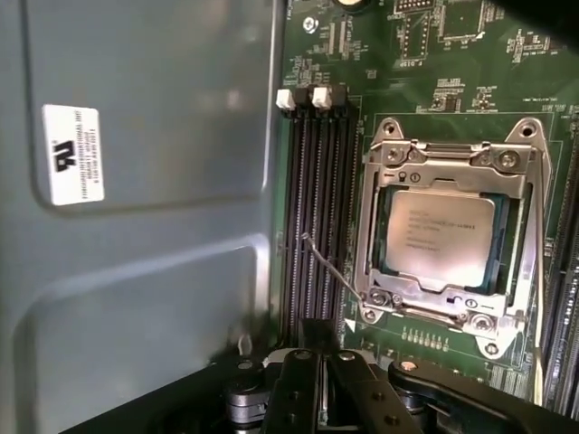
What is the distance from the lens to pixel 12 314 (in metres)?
0.10

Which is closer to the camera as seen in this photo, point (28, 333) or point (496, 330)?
point (28, 333)

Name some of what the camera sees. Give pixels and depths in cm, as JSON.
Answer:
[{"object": "cpu", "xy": [441, 237], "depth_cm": 15.5}]

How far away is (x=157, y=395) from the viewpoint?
0.296 ft

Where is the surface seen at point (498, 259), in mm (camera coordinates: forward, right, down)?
(147, 87, 16)

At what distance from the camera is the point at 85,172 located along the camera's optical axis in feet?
0.38

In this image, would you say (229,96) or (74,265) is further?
(229,96)

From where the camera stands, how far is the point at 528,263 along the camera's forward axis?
14.4 centimetres

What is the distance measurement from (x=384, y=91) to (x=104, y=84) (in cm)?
11.9

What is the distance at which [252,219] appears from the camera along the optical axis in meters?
0.20

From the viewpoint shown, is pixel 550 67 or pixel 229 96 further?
pixel 229 96

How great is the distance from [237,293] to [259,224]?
0.04 m

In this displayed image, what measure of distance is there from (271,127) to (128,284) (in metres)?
0.11

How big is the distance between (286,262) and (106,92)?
125 mm

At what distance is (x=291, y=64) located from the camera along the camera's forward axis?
0.628 feet

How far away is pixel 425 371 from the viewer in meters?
0.11

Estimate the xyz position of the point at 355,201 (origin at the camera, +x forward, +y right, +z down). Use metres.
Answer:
(0.180, 0.033, -0.010)

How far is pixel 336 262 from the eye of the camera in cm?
19.0
